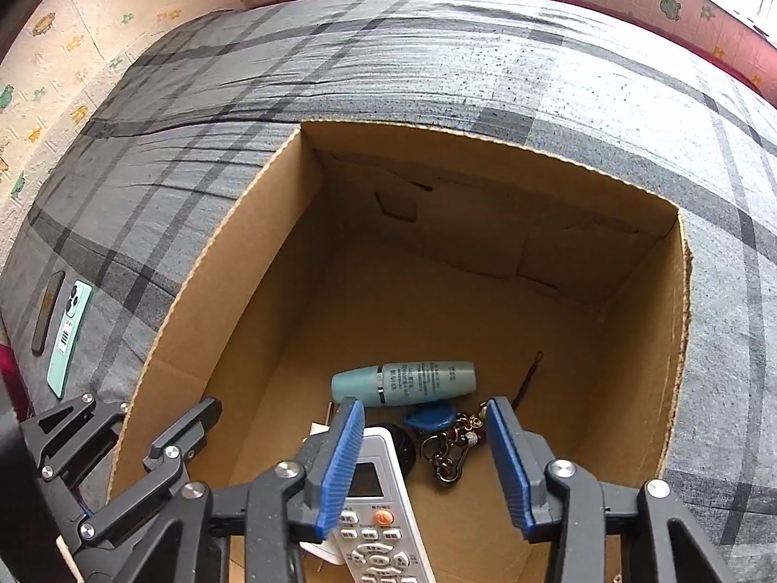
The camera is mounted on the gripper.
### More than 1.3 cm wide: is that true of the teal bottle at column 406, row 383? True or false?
true

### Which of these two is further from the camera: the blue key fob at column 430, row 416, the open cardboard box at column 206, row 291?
Looks like the blue key fob.

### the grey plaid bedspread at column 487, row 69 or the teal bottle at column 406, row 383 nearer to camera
Closer: the teal bottle

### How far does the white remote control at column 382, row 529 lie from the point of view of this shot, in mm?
About 139 mm.

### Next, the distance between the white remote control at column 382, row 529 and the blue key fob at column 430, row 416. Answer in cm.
Approximately 7.3 cm.

